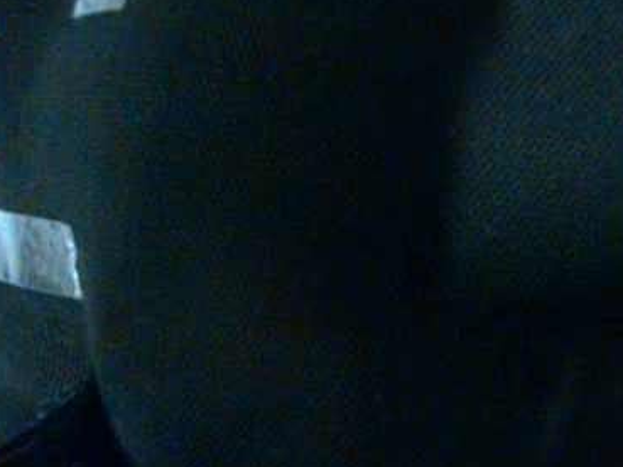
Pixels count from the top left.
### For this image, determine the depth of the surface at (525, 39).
I'd say 8.3cm.

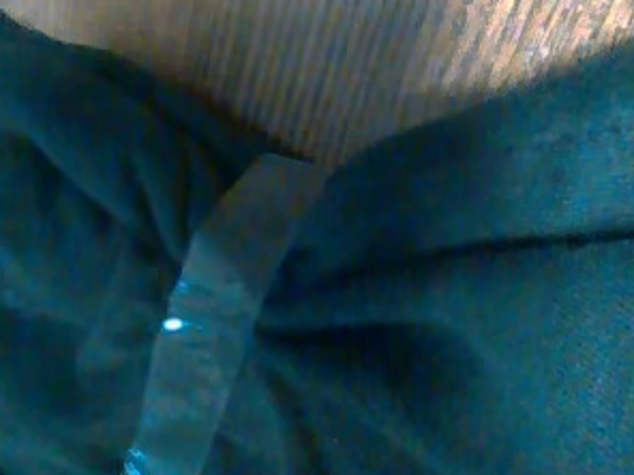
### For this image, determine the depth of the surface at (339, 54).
I'd say 10.6cm.

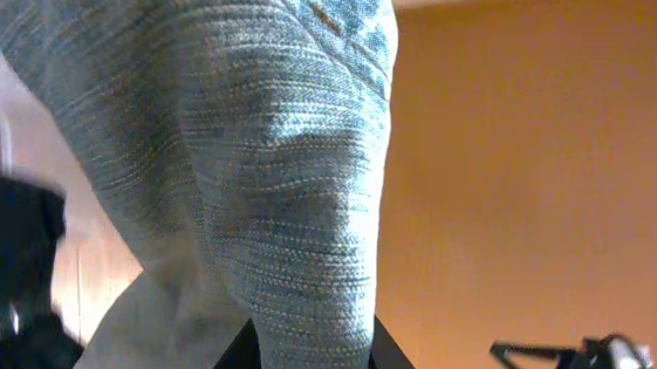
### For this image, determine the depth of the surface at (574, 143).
I'd say 65.6cm.

